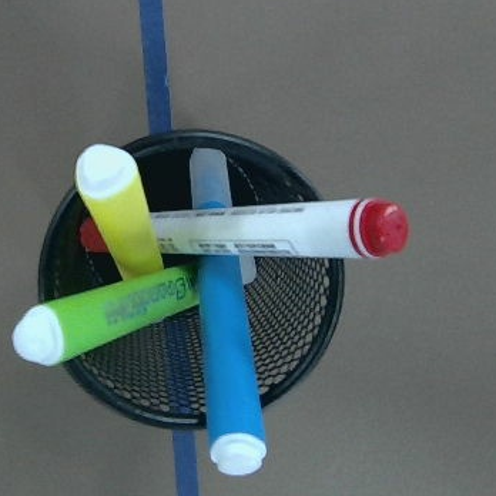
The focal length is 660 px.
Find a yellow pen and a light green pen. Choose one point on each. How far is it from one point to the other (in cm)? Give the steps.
Yellow pen: at (109, 184), depth ≈ 16.6 cm
Light green pen: at (67, 327), depth ≈ 16.8 cm
Gap in the image plane ≈ 3.8 cm
Depth gap = 16.8 - 16.6 = 0.2 cm
Straight-line distance = sqrt(gap in the image plane^2 + depth gap^2) = sqrt(3.8^2 + 0.2^2) = 3.8 cm
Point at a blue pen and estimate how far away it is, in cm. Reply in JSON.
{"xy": [233, 392], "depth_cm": 17.5}
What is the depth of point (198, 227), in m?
0.210
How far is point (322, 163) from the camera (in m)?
0.290
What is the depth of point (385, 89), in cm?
28.8
